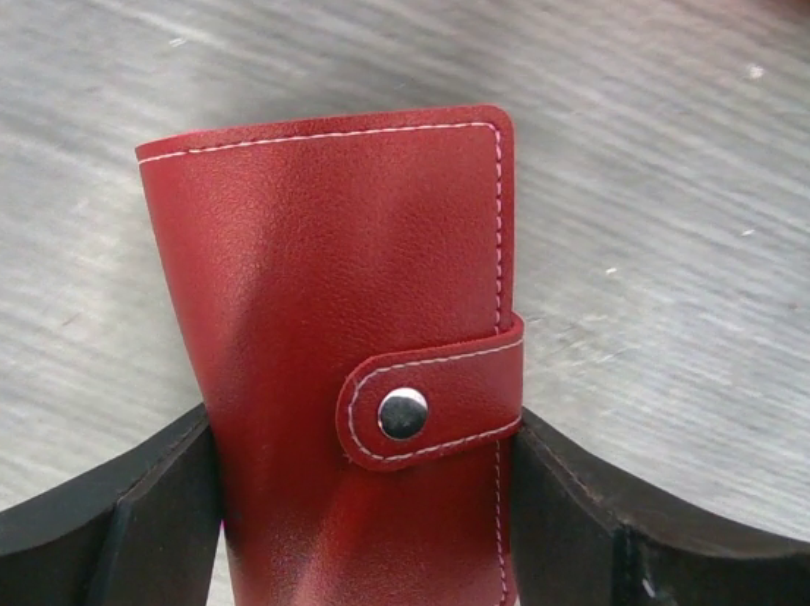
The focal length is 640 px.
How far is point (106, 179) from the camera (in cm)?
14.7
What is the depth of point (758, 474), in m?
0.163
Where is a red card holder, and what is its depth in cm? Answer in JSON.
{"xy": [333, 220], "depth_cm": 10.5}
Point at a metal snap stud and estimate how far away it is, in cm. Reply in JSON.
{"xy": [402, 410], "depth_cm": 11.1}
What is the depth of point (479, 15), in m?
0.138
